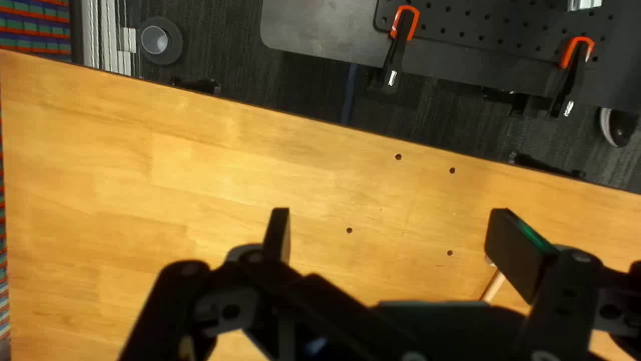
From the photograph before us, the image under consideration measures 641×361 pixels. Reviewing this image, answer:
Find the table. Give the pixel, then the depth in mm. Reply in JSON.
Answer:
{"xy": [165, 200], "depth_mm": 549}

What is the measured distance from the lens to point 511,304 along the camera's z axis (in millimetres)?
585

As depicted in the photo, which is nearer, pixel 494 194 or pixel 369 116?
pixel 494 194

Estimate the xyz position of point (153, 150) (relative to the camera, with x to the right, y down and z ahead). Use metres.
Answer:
(-0.242, -0.045, 0.528)

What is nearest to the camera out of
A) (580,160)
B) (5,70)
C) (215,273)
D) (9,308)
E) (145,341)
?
(145,341)

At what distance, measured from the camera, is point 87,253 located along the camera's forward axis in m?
0.58

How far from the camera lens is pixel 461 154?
0.52 metres

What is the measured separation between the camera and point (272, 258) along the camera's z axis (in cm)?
11.5

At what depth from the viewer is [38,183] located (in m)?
0.55

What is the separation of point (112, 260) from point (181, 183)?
0.18 metres

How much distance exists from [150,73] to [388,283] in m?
1.14

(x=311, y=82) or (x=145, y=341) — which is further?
(x=311, y=82)

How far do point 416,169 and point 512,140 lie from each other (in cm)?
100.0

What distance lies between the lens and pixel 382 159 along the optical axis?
523 mm

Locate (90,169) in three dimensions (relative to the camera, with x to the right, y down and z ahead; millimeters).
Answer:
(-340, -18, 539)

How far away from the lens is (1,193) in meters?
0.58

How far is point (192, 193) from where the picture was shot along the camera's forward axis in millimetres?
545

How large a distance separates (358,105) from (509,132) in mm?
558
